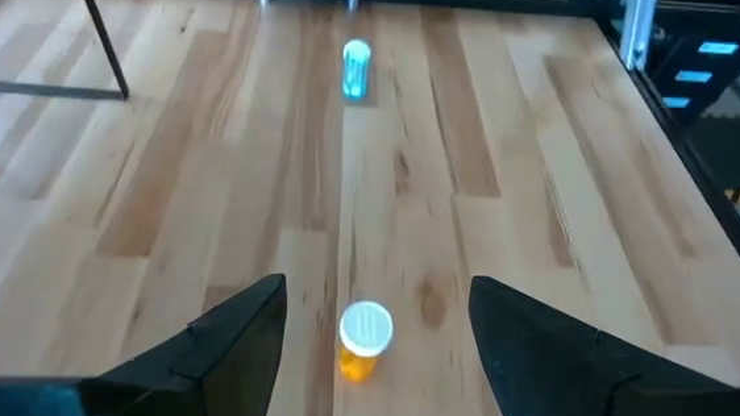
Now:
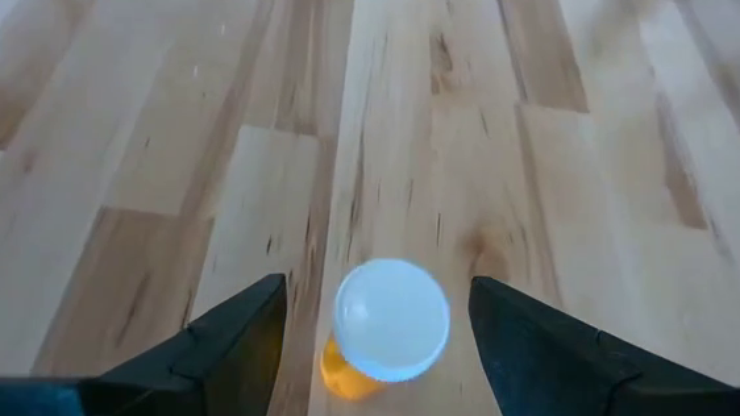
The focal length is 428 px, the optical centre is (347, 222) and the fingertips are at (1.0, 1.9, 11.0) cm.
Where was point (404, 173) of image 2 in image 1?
[381, 251]
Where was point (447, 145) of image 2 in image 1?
[407, 229]
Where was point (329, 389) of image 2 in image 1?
[344, 377]
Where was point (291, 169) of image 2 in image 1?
[313, 252]
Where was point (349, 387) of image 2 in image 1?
[355, 375]
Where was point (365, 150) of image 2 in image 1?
[356, 237]
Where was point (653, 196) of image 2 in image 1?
[540, 251]
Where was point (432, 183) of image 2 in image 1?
[398, 254]
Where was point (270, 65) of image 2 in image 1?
[294, 184]
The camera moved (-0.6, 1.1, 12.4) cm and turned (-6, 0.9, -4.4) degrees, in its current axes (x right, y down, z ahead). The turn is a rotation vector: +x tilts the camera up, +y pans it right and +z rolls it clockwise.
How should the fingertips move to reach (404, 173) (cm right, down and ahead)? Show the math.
Same point in image 1: (381, 251)
Lens distortion: small
With the camera's turn undone = (381, 251) rotated by (6, -0.9, 4.4) degrees = (374, 208)
Disparity in y = 208 - 173 = 35 px
Pixels from centre = 208 - 222 = -14 px
Depth = (focal length · move down - pixels from centre · move ahead) / disparity = (428 · 1.1 - (-14) · 12.4) / 35 = (470.8 - (-173.6)) / 35 = 644.4 / 35 = 18.4 cm
Right of the camera = (x - centre x) · depth / focal length = (404 - 347) · 18.4 / 428 = 2.5 cm
Down from the camera = (y - centre y) · depth / focal length = (173 - 222) · 18.4 / 428 = -2.1 cm
Offset = (right, down, depth) - fingertips = (2.5, -2.1, 18.4) - (1.0, 1.9, 11.0) = (1.5, -4.0, 7.4) cm
Between the fingers? no
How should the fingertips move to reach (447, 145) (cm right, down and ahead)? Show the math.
Same point in image 1: (407, 229)
Lens distortion: small
With the camera's turn undone = (407, 229) rotated by (6, -0.9, 4.4) degrees = (401, 188)
Disparity in x = 401 - 447 = -46 px
Pixels from centre = 401 - 347 = 54 px
Depth = (focal length · move right - pixels from centre · move ahead) / disparity = (428 · (-0.6) - 54 · 12.4) / (-46) = (-256.8 - 669.6) / (-46) = -926.4 / (-46) = 20.1 cm
Right of the camera = (x - centre x) · depth / focal length = (447 - 347) · 20.1 / 428 = 4.7 cm
Down from the camera = (y - centre y) · depth / focal length = (145 - 222) · 20.1 / 428 = -3.6 cm
Offset = (right, down, depth) - fingertips = (4.7, -3.6, 20.1) - (1.0, 1.9, 11.0) = (3.7, -5.5, 9.1) cm
Between the fingers? no
